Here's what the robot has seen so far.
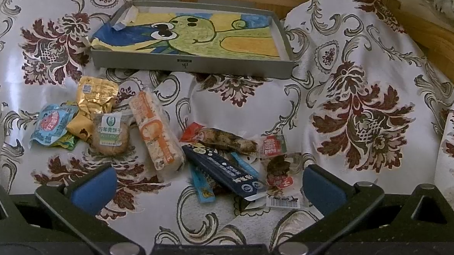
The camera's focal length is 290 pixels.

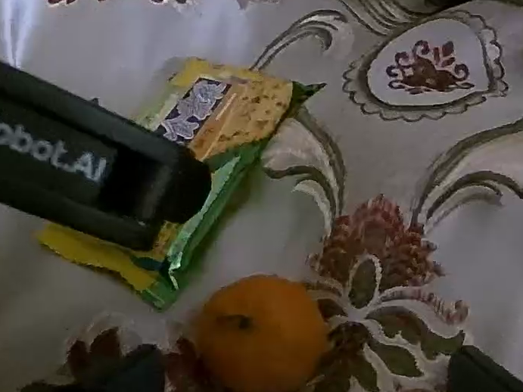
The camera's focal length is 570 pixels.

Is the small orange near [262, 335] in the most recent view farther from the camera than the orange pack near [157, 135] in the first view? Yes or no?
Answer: no
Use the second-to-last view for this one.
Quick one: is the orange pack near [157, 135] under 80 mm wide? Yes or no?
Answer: yes
